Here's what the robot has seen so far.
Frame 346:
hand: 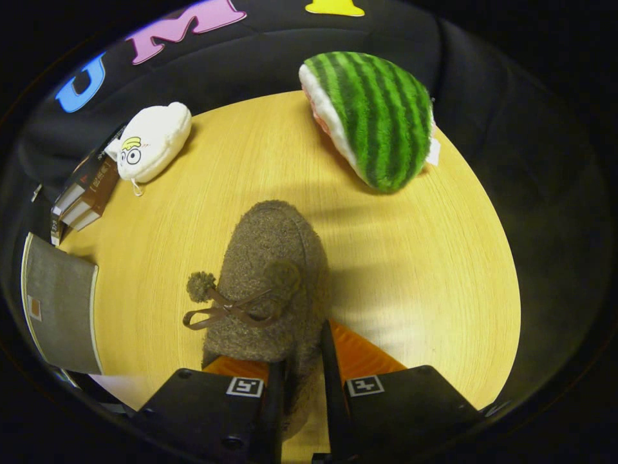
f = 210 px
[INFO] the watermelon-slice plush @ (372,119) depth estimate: 16.3 centimetres.
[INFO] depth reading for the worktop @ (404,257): 18.0 centimetres.
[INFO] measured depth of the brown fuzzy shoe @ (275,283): 11.3 centimetres.
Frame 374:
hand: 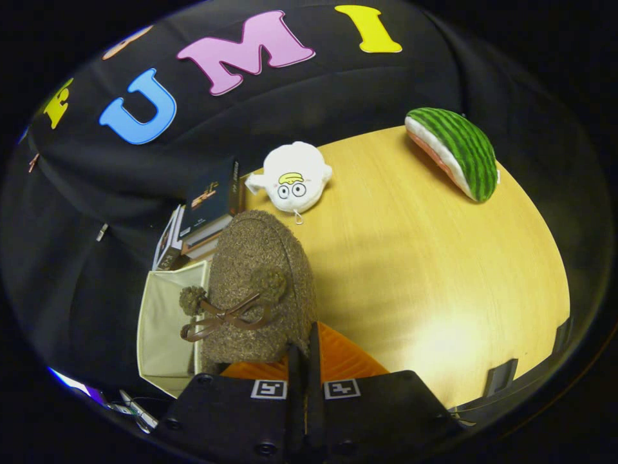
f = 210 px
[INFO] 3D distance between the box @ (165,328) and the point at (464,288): 55.3 centimetres.
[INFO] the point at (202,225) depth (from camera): 42.4 centimetres.
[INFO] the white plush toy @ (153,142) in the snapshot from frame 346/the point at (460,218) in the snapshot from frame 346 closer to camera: The point at (460,218) in the snapshot from frame 346.
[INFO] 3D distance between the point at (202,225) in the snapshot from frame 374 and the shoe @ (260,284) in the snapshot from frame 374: 36.6 centimetres.
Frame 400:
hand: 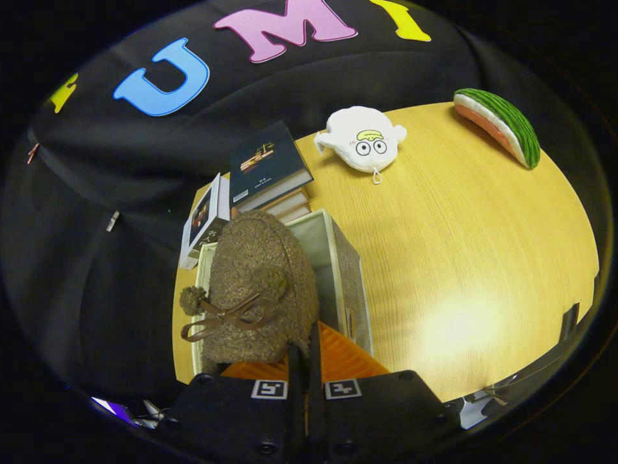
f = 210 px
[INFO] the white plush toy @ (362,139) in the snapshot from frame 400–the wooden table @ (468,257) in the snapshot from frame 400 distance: 31.7 centimetres.
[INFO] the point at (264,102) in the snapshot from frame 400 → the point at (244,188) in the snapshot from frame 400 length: 42.3 centimetres.
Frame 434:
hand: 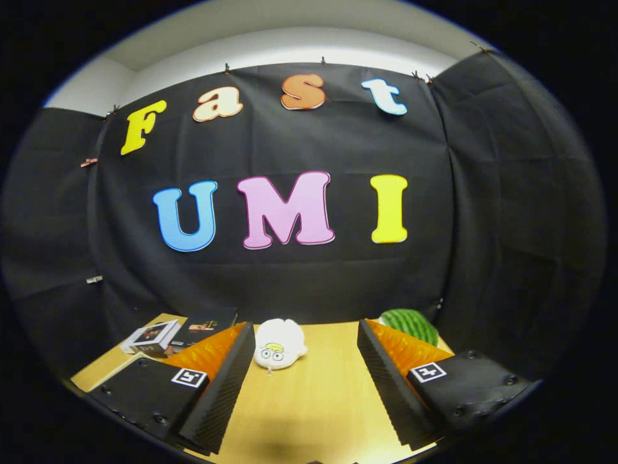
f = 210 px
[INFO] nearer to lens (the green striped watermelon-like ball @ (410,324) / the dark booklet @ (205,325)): The green striped watermelon-like ball.
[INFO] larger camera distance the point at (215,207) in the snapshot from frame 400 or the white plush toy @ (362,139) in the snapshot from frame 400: The point at (215,207) in the snapshot from frame 400.
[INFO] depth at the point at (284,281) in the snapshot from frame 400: 12.6 centimetres.
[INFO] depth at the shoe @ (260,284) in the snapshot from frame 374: 12.4 centimetres.
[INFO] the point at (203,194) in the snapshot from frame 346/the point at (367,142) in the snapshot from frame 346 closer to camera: The point at (367,142) in the snapshot from frame 346.
